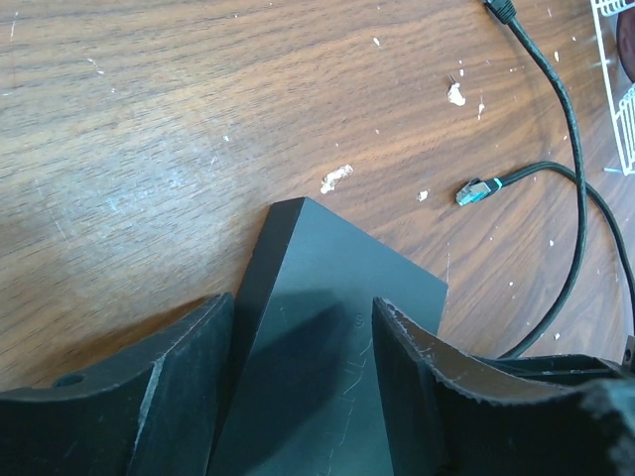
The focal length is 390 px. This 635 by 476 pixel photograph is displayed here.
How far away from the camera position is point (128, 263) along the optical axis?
0.430 feet

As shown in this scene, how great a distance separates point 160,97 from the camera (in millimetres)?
139

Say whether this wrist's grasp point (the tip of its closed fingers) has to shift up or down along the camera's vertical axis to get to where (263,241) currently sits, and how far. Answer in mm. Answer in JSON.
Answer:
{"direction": "up", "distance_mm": 24}

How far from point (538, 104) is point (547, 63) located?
1.28 inches

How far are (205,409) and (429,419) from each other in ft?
0.22

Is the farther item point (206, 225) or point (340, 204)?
point (340, 204)

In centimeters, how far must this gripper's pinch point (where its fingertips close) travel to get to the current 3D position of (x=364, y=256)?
3.3

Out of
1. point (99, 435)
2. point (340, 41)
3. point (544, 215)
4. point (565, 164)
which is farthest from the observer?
point (565, 164)

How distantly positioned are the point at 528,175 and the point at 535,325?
125mm

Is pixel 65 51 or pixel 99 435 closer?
pixel 99 435

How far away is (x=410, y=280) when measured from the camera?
0.18m

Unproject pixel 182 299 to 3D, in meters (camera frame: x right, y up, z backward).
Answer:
(-0.052, -0.022, -0.142)

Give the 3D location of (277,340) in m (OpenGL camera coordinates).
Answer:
(-0.016, -0.034, -0.133)

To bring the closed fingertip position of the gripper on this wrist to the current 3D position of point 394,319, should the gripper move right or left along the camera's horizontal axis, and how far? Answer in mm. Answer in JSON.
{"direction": "right", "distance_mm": 29}

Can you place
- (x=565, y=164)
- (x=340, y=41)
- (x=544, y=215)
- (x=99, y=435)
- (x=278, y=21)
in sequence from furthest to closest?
(x=565, y=164) → (x=544, y=215) → (x=340, y=41) → (x=278, y=21) → (x=99, y=435)

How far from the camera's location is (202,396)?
0.11 metres

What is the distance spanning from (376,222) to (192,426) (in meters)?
0.14

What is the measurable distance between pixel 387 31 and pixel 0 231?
0.664 feet

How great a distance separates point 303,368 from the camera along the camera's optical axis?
0.14 meters

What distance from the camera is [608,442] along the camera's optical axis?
0.110 ft

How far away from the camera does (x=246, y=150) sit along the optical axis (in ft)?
0.52

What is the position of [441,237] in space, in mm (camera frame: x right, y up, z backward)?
(73, 2, -241)

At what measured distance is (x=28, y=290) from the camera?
11.4 cm

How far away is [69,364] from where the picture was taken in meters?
0.12

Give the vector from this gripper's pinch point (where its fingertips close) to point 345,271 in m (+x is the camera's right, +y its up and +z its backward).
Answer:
(0.017, 0.012, -0.005)

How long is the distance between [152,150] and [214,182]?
0.03 m

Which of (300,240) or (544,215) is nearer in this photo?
(300,240)
